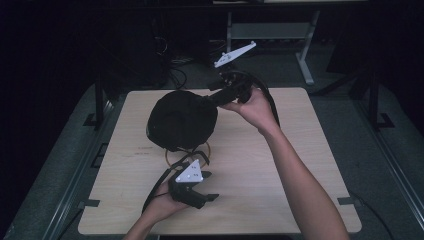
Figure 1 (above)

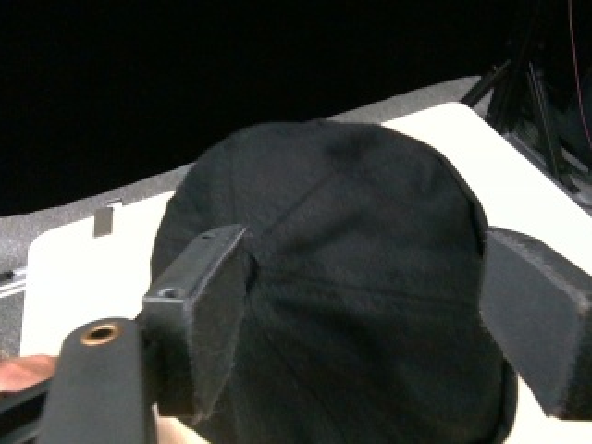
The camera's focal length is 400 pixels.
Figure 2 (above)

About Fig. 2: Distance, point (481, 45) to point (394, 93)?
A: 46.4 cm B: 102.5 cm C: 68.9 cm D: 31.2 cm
D: 31.2 cm

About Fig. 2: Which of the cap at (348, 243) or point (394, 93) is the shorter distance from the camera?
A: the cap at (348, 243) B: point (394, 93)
A: the cap at (348, 243)

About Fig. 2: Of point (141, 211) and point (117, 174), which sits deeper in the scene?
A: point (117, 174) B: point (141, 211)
A: point (117, 174)

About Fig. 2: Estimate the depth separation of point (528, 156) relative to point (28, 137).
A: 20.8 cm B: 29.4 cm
B: 29.4 cm

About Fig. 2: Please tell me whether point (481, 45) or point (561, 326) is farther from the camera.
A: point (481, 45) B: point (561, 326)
A: point (481, 45)

